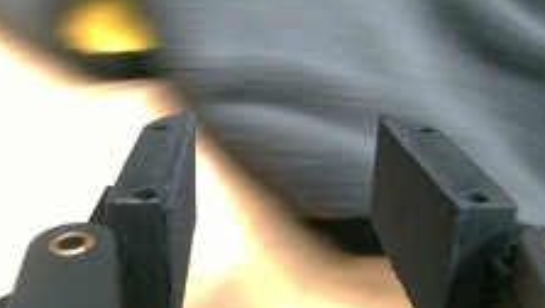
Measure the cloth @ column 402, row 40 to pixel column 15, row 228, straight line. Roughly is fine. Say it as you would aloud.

sixteen centimetres

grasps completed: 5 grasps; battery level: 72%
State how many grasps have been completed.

5 grasps have been completed.

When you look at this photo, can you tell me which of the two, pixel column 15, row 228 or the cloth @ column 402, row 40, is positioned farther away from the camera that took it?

the cloth @ column 402, row 40

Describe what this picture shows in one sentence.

Two dark gripper jaws frame a blurry view of grey, fabric-like material and a small yellow object on a pale, brightly lit surface.

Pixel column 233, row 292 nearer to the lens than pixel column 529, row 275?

nope

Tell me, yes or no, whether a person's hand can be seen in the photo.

No, there is no hand visible in the photo.

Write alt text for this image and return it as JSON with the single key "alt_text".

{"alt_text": "Blurry wrist-camera view between two black gripper fingers, with grey fabric-like material and a yellow spot over a pale surface."}

